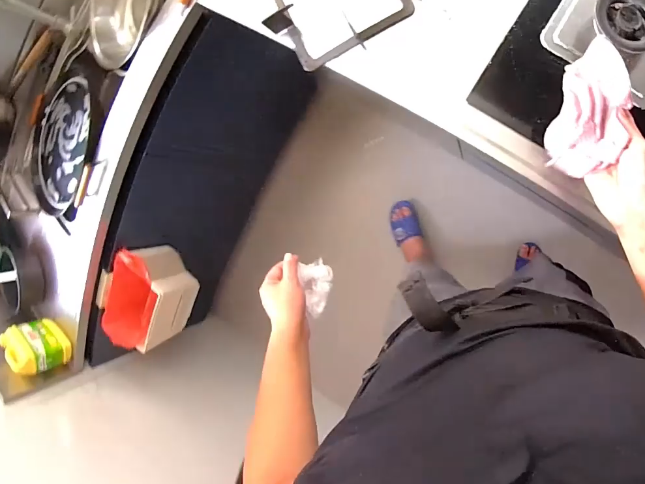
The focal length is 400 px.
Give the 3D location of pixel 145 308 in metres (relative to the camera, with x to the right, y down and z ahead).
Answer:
(-0.466, 0.172, 0.957)

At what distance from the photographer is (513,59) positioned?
0.510 m

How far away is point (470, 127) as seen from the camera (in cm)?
55.5

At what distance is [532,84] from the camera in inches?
19.95

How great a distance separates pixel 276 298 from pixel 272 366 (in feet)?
0.364

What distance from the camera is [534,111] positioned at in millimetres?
513

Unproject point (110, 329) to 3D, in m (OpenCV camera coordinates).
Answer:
(-0.603, 0.243, 0.985)

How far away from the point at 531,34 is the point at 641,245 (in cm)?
37.6

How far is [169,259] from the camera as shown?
101.2cm

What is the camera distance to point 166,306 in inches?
38.24

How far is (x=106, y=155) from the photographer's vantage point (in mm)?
832

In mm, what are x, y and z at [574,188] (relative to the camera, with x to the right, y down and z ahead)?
(368, -77, 503)

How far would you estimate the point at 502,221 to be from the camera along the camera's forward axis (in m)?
1.227

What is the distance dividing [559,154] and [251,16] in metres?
0.598

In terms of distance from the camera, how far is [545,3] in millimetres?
474
